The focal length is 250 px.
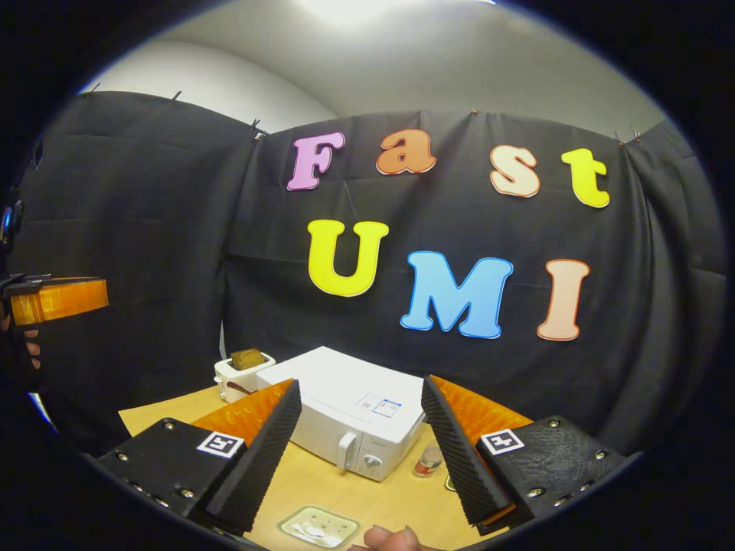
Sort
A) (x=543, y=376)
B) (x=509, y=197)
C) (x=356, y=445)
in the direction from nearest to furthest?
(x=356, y=445) → (x=543, y=376) → (x=509, y=197)

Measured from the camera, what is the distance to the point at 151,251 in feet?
2.60

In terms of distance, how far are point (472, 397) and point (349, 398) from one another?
1.479ft

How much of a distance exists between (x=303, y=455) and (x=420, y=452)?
32.4 cm

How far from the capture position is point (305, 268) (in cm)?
94.3

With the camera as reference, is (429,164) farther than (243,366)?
Yes

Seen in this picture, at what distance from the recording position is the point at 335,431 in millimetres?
405

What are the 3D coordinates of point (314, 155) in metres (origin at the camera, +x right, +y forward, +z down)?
(-0.236, 0.972, -0.616)

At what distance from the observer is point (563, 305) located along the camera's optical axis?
0.57 meters

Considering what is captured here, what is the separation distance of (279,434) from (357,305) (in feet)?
2.53

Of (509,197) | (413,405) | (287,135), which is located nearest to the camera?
(413,405)

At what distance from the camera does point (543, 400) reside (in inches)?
21.42

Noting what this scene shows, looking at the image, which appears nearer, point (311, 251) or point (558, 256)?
point (558, 256)

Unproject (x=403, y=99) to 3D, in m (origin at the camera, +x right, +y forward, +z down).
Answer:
(0.426, 2.109, -2.288)

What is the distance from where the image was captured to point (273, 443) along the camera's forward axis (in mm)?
80

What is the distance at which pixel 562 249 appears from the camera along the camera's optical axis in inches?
23.53

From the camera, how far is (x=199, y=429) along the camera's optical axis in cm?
6.1

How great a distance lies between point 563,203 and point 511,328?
0.52m

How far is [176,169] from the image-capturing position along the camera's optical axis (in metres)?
0.83

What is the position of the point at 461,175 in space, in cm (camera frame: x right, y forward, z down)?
(33.3, 76.1, -40.2)

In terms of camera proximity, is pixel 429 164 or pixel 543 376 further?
pixel 429 164

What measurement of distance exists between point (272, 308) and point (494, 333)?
0.87m

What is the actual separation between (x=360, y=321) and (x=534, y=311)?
1.919 ft
